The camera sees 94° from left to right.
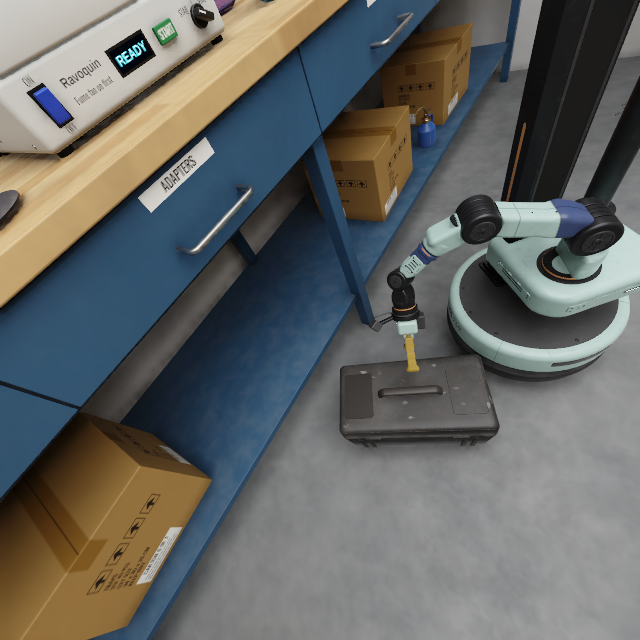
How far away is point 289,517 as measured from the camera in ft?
2.918

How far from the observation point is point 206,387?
1.003 meters

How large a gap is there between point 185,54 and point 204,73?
0.323 feet

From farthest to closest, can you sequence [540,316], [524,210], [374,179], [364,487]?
1. [374,179]
2. [364,487]
3. [540,316]
4. [524,210]

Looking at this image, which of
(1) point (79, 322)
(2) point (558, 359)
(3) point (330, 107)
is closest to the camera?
(1) point (79, 322)

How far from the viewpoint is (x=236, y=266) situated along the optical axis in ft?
4.225

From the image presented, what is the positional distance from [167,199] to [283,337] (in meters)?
0.669

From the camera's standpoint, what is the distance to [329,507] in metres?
0.872

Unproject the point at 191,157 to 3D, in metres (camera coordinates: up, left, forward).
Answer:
(0.220, 0.174, 0.401)

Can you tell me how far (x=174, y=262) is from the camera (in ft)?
1.397

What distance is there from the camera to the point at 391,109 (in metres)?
1.125

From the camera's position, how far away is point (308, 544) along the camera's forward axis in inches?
33.00

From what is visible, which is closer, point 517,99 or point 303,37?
point 303,37

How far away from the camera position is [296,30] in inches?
18.19

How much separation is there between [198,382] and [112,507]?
1.522 feet

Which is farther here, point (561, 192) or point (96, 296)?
point (561, 192)

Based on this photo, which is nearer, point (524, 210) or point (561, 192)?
point (524, 210)

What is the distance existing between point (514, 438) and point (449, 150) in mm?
1499

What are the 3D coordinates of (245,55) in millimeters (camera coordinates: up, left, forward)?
(364, 103, 408)

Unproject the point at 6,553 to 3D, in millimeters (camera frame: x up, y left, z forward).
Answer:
(-473, 636, 601)

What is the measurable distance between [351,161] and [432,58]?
0.716m

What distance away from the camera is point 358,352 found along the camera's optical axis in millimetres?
1120

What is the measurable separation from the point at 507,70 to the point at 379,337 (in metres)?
1.915
